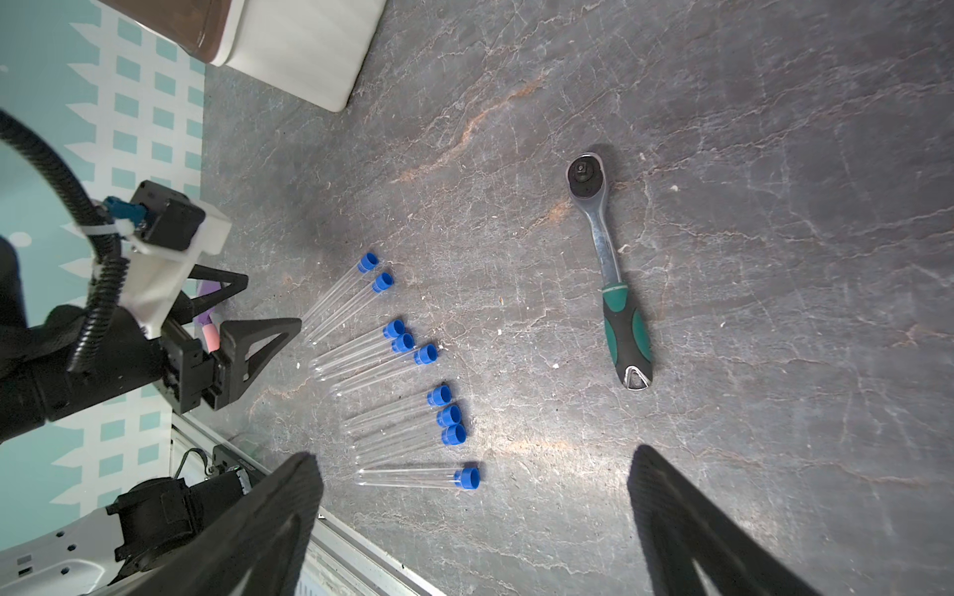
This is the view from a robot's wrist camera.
(1) How far is the ratchet wrench at pixel (613, 289) in front of your fingers, counting only the direction they point (millimetres)? Roughly is fine. Reply in plain English.
Solution: I'd say 138 mm.
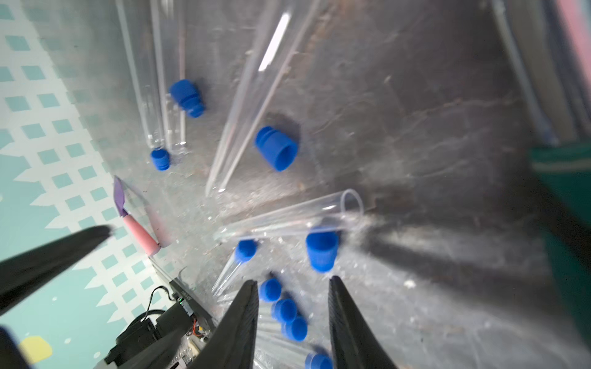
(2) How far is the open test tube at pixel (287, 220) in front of your fingers, counting only the direction they point (millimetres)? Roughly is fine. Reply in plain English.
Solution: I'd say 45 mm.
